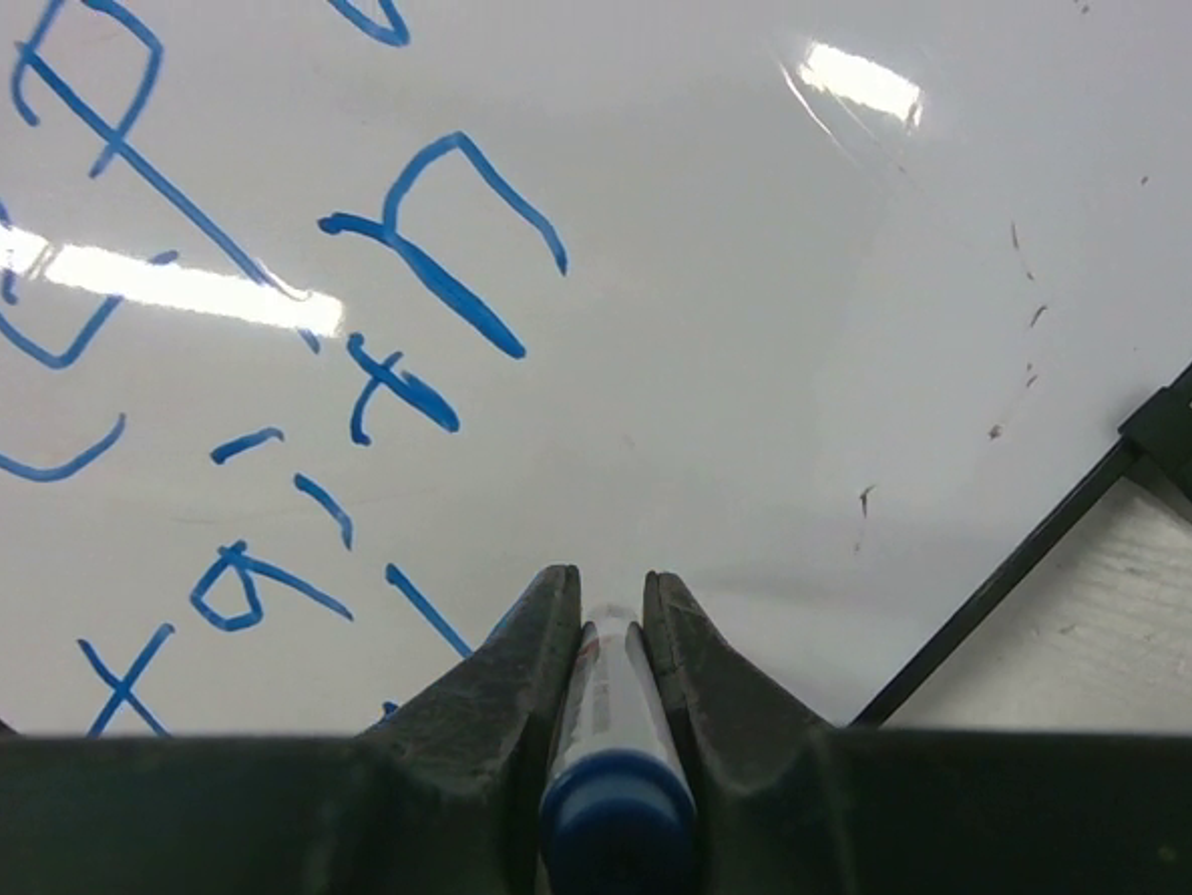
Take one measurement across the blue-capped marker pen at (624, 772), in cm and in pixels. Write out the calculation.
Physical size ≈ 1.1 cm
Edge pixels: (551, 772), (682, 772)
Size in pixels = 682 − 551 = 131 px
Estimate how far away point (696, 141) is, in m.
0.189
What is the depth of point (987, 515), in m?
0.195
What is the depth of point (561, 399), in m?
0.203
